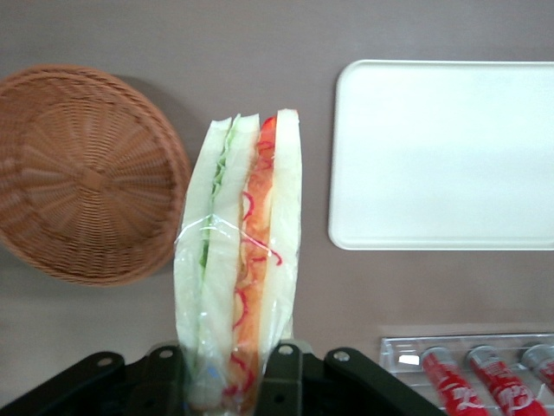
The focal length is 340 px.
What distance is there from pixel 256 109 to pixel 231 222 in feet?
1.12

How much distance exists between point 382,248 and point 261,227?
0.41 m

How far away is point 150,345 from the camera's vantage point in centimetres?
58.4

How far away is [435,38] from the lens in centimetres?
43.0

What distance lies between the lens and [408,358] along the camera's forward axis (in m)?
0.59

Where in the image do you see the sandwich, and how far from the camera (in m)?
(240, 259), 0.141 m

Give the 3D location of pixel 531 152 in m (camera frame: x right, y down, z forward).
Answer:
(0.359, -0.085, 0.474)

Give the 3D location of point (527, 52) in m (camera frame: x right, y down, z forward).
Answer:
(0.323, -0.208, 0.435)

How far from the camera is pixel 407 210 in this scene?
50.1 cm

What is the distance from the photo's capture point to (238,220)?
0.15 meters

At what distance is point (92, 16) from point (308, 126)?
308mm

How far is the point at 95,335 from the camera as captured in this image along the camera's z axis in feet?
1.89

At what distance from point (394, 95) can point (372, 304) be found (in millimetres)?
328

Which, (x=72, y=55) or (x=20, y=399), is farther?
(x=72, y=55)

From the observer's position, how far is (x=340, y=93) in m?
0.45

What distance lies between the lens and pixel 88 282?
479mm

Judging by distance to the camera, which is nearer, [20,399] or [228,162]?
[20,399]
